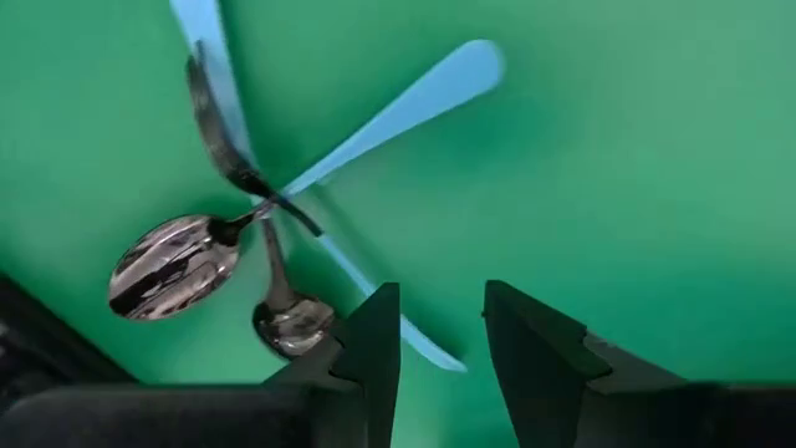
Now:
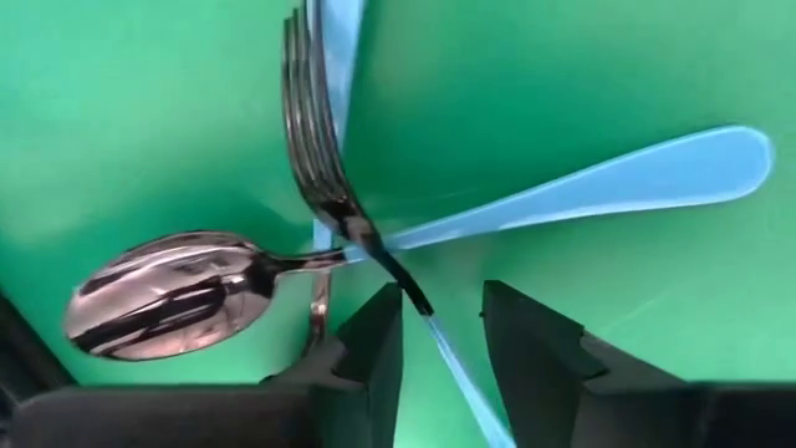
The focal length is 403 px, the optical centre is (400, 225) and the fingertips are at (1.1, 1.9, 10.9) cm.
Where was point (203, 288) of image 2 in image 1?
[191, 249]
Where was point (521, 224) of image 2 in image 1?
[371, 148]
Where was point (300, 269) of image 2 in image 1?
[251, 221]
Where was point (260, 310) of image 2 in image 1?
[234, 257]
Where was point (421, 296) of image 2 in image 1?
[314, 225]
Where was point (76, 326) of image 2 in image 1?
[117, 293]
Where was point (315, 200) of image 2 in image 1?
[224, 173]
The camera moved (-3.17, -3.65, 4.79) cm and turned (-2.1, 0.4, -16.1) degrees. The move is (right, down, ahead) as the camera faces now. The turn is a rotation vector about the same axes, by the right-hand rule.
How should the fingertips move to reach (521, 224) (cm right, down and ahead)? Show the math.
Same point in image 1: (371, 148)
Lens distortion: small
Without the rotation = (371, 148) rotated by (2.1, -0.4, 16.1) degrees = (393, 127)
Parallax in x = 393 - 521 = -128 px
Pixels from centre = 393 - 400 = -7 px
Depth = (focal length * move right - pixels from centre * move ahead) / parallax = (403 * (-3.17) - (-7) * 4.79) / (-128) = (-1277.51 - (-33.53)) / (-128) = -1243.98 / (-128) = 9.7 cm
Right of the camera = (x - centre x) * depth / focal length = (521 - 400) * 9.7 / 403 = 2.9 cm
Down from the camera = (y - centre y) * depth / focal length = (224 - 225) * 9.7 / 403 = 0.0 cm
From the fingertips = (right, down, depth) - fingertips = (2.9, 0.0, 9.7) - (1.1, 1.9, 10.9) = (1.8, -1.9, -1.2) cm
Between the fingers? no
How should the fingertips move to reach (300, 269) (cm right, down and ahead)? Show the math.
Same point in image 1: (251, 221)
Lens distortion: small
Without the rotation = (251, 221) rotated by (2.1, -0.4, 16.1) degrees = (256, 165)
Parallax in y = 165 - 269 = -104 px
Pixels from centre = 165 - 225 = -60 px
Depth = (focal length * move down - pixels from centre * move ahead) / parallax = (403 * (-3.65) - (-60) * 4.79) / (-104) = (-1470.95 - (-287.4)) / (-104) = -1183.55 / (-104) = 11.4 cm
Right of the camera = (x - centre x) * depth / focal length = (300 - 400) * 11.4 / 403 = -2.8 cm
Down from the camera = (y - centre y) * depth / focal length = (269 - 225) * 11.4 / 403 = 1.2 cm
From the fingertips = (right, down, depth) - fingertips = (-2.8, 1.2, 11.4) - (1.1, 1.9, 10.9) = (-3.9, -0.7, 0.5) cm
Between the fingers? maybe
